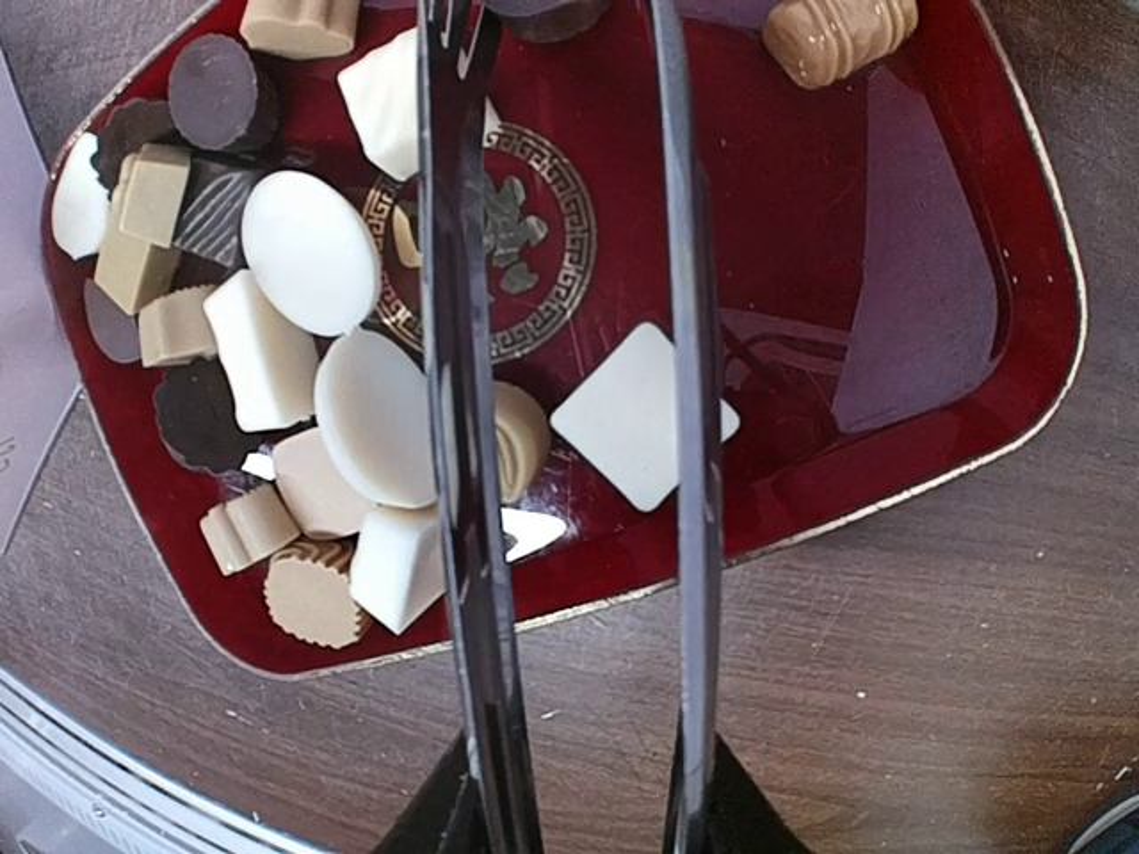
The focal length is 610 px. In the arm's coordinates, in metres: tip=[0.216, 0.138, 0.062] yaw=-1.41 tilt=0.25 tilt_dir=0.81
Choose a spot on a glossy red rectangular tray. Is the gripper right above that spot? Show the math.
Glossy red rectangular tray: at (899, 265)
Spot straight below the gripper: (620, 593)
Gap right in the image ≈ 0.062 m
Gap up in the image ≈ 0.080 m
Image right, in the arm's axes = (cos(yaw), sin(yaw)) = (cos(-1.41), sin(-1.41)) = (0.160, -0.987)
Image up, in the arm's axes = (-sin(yaw), cos(yaw)) = (0.987, 0.160)
Move = gap right × image right + gap up × image up = 0.062 × (0.160, -0.987) + 0.080 × (0.987, 0.160) = (0.089, -0.048) m
New position = tip + move = (0.216, 0.138) + (0.089, -0.048) = (0.305, 0.090) m
Length of the move = √(0.089² + (-0.048)²) = 0.101 m
Lined up (within 0.02 m)? 0.101 ≥ 0.02, so no
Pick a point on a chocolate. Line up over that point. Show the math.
Chocolate: at (223, 98)
Spot straight below the gripper: (620, 593)
Gap right in the image ≈ -0.086 m
Gap up in the image ≈ 0.124 m
Image right, in the arm's axes = (cos(yaw), sin(yaw)) = (cos(-1.41), sin(-1.41)) = (0.160, -0.987)
Image up, in the arm's axes = (-sin(yaw), cos(yaw)) = (0.987, 0.160)
Move = gap right × image right + gap up × image up = -0.086 × (0.160, -0.987) + 0.124 × (0.987, 0.160) = (0.109, 0.105) m
New position = tip + move = (0.216, 0.138) + (0.109, 0.105) = (0.325, 0.243) m
Length of the move = √(0.109² + 0.105²) = 0.151 m
Already lined up (within 0.02 m)? 0.151 ≥ 0.02, so no
